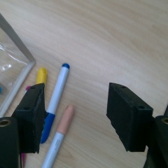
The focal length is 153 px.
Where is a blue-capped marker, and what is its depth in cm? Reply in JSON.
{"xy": [57, 94], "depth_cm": 24.8}
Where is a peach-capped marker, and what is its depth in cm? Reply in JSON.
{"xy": [64, 122], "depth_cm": 23.7}
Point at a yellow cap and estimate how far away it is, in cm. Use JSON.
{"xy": [42, 74], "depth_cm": 25.4}
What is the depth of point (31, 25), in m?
0.30
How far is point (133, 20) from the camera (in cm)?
30.4
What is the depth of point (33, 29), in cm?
29.6
